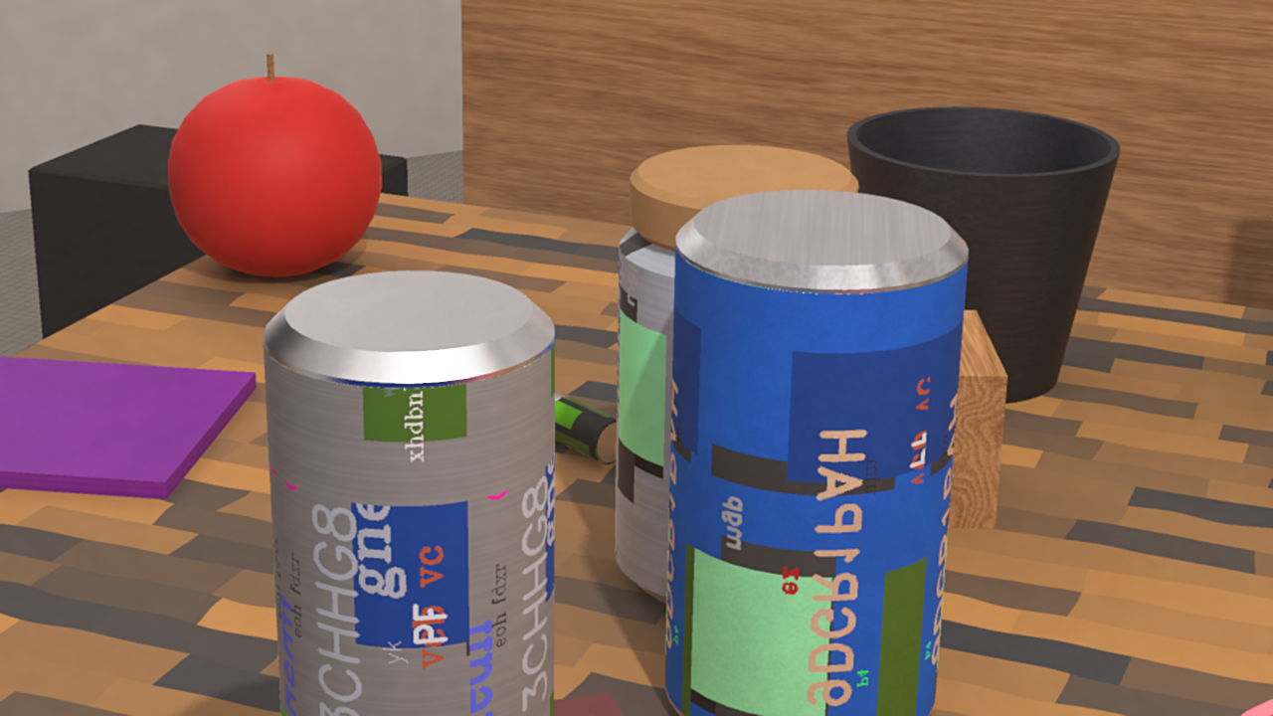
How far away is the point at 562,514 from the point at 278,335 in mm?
253

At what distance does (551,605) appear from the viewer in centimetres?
40.8

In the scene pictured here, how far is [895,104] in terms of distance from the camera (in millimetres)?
997

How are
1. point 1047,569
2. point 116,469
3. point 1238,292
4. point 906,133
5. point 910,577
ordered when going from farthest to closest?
point 1238,292, point 906,133, point 116,469, point 1047,569, point 910,577

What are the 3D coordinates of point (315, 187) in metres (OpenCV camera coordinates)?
(-0.118, -0.063, 0.789)

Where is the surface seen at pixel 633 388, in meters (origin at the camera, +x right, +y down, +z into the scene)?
(-0.001, 0.008, 0.557)

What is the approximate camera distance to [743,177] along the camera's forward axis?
549 mm

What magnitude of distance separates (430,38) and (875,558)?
380.4 centimetres

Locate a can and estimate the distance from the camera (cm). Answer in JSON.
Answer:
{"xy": [811, 454], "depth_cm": 46.9}

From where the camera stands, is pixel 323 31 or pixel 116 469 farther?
pixel 323 31

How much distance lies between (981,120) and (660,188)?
9.76 inches

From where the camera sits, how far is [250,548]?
60.4 centimetres

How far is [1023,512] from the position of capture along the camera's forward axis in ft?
2.08

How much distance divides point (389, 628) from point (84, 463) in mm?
285

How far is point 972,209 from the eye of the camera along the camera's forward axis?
679 millimetres

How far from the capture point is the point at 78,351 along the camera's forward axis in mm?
748

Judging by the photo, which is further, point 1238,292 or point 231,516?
point 1238,292

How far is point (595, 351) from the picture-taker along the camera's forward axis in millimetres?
756
